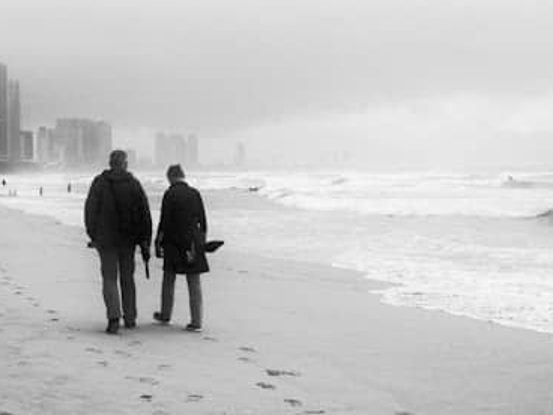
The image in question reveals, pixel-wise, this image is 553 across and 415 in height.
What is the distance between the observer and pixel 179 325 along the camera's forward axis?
1039 cm

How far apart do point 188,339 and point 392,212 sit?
3514 centimetres

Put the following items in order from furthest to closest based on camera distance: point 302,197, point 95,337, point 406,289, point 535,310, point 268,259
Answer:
1. point 302,197
2. point 268,259
3. point 406,289
4. point 535,310
5. point 95,337

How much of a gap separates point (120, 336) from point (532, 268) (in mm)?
12691

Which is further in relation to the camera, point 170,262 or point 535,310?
point 535,310

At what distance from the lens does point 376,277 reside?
16963 mm

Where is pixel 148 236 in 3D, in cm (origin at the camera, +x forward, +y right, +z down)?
(946, -172, 39)

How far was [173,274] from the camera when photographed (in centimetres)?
992

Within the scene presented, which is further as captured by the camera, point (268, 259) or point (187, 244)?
point (268, 259)

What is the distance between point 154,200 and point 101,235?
2153 inches

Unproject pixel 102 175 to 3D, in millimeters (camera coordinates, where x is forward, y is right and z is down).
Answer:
(9107, -2250, -415)

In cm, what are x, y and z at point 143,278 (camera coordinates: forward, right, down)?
(1580, -297, 160)

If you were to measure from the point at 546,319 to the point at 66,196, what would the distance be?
67802mm

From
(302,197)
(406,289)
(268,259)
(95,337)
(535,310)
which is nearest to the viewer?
(95,337)

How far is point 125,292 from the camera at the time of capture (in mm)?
9861

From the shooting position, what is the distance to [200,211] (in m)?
9.98

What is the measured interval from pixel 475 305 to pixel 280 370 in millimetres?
6112

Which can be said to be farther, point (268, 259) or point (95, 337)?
point (268, 259)

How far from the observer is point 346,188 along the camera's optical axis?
264ft

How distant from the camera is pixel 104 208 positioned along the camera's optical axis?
932cm

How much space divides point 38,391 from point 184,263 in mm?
3500

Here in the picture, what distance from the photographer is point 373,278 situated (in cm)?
1668

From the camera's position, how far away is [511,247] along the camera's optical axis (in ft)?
80.5
